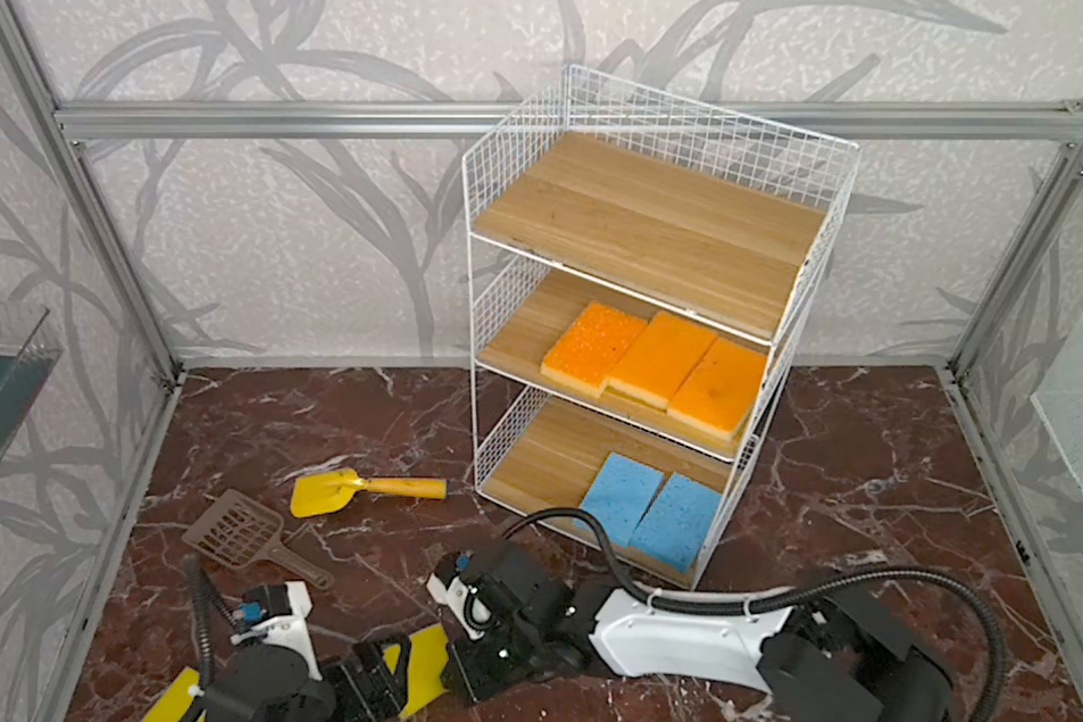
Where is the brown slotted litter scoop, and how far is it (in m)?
(235, 528), 1.054 m
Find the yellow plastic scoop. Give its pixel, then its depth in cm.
(323, 490), 107.7 cm
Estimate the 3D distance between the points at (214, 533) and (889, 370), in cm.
97.5
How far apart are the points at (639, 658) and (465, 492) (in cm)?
47.6
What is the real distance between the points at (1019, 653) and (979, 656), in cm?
4.9
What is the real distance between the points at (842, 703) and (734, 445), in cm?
32.9
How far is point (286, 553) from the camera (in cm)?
101.1
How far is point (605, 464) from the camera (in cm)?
109.2
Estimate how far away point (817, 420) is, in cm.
117.5
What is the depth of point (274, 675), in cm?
58.5
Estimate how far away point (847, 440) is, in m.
1.155
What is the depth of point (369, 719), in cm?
68.2
